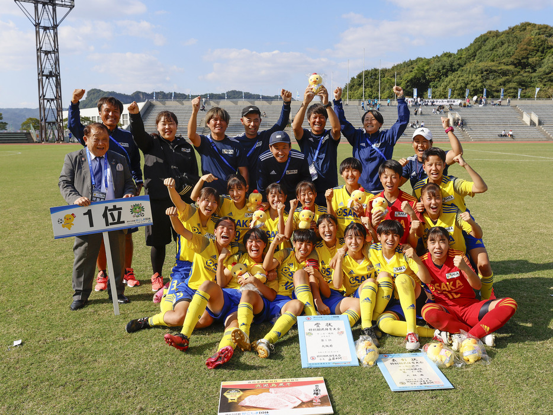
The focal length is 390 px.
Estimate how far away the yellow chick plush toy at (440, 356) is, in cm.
322.3
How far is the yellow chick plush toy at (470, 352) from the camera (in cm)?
326.4
